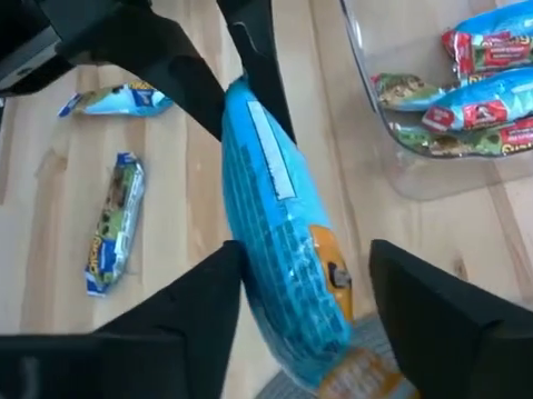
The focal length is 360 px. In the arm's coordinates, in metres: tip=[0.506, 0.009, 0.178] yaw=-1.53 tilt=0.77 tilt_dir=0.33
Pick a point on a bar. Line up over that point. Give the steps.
Bar: pixel (276, 211)
Where the gripper would land: (315, 261)
Gap right in the picture ≈ -0.008 m
Gap up in the picture ≈ 0.011 m
Picture right, in the arm's axes = (cos(yaw), sin(yaw)) = (cos(-1.53), sin(-1.53)) = (0.041, -0.999)
Picture up, in the arm's axes = (-sin(yaw), cos(yaw)) = (0.999, 0.041)
Move = gap right * picture right + gap up * picture up = -0.008 * (0.041, -0.999) + 0.011 * (0.999, 0.041) = (0.011, 0.008) m
Target = tip + move = (0.506, 0.009) + (0.011, 0.008) = (0.517, 0.017) m
Length of the move = sqrt(0.011^2 + 0.008^2) = 0.014 m
Lined up before moving (within 0.02 m)? 0.014 < 0.02, so yes
